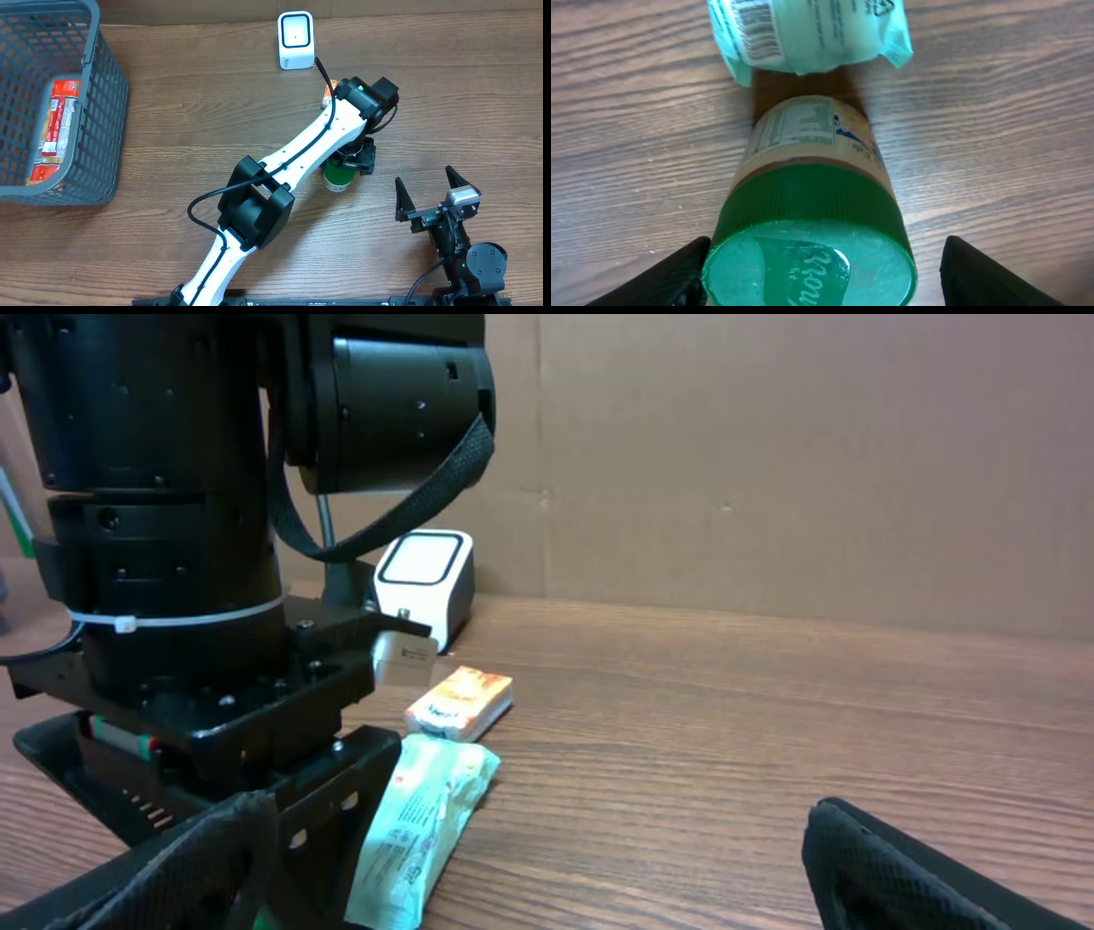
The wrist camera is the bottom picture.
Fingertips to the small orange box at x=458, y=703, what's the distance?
Around 12.6 inches, I'd say.

